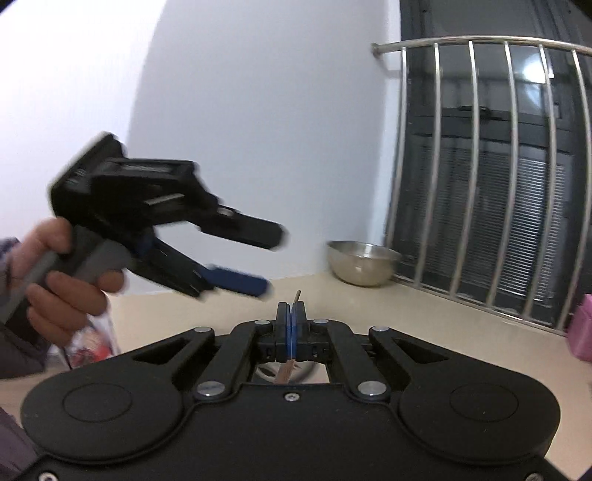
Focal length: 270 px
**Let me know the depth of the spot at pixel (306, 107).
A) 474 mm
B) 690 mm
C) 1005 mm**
B)

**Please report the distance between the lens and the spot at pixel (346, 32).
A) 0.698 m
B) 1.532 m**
A)

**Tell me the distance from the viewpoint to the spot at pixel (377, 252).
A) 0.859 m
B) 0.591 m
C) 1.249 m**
A)

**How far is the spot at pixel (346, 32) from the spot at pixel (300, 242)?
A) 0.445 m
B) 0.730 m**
B)

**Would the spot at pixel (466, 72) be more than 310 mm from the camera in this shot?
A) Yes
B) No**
A)

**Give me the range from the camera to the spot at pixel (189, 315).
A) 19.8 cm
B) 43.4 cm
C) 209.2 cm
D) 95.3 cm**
B)

